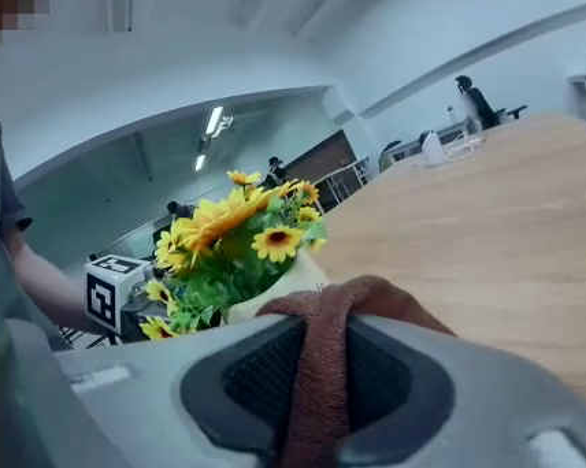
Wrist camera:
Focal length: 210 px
the spot at pixel (x=410, y=125) depth (from camera): 2.51 meters
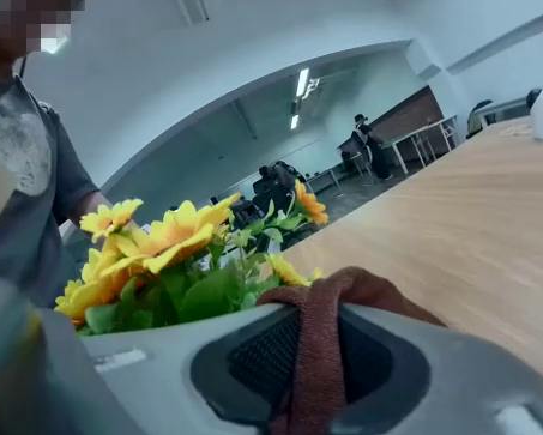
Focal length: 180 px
the spot at pixel (x=253, y=169) depth (from camera): 5.71 meters
